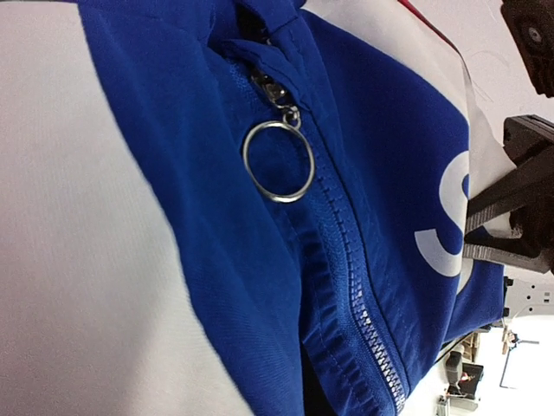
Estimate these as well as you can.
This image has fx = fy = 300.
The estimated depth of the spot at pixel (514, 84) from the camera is 12 inches.
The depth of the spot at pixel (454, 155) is 4 inches.
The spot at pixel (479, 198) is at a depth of 4 inches.
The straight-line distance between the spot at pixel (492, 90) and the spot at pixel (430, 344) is 17 inches.
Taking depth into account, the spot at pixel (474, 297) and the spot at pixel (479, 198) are 2 inches apart.
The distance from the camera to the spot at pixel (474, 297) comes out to 5 inches.
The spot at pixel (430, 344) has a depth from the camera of 4 inches.
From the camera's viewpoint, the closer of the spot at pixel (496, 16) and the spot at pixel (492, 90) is the spot at pixel (496, 16).
